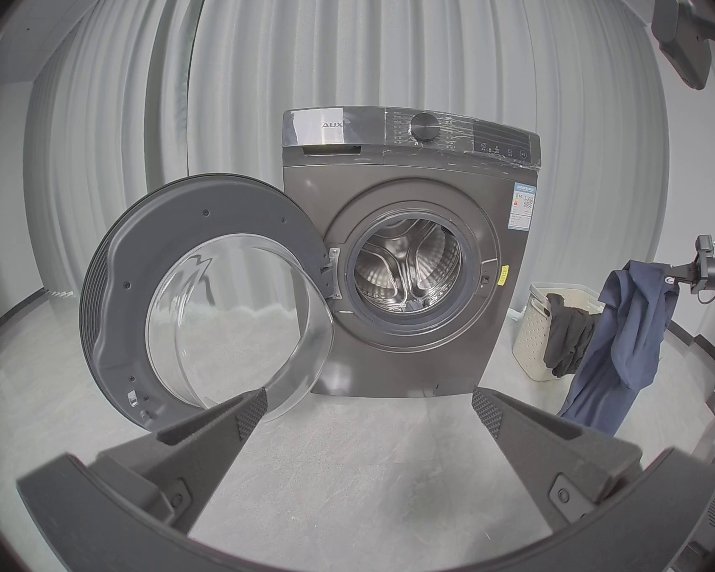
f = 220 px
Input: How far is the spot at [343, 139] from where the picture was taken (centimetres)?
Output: Approximately 39 cm.
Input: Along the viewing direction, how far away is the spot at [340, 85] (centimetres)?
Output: Approximately 75 cm.
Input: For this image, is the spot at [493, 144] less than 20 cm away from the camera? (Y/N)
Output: N.
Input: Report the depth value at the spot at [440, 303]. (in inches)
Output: Approximately 24 in.
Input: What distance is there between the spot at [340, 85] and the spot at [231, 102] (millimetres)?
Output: Approximately 523 mm.
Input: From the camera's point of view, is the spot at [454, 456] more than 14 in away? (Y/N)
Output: Y.
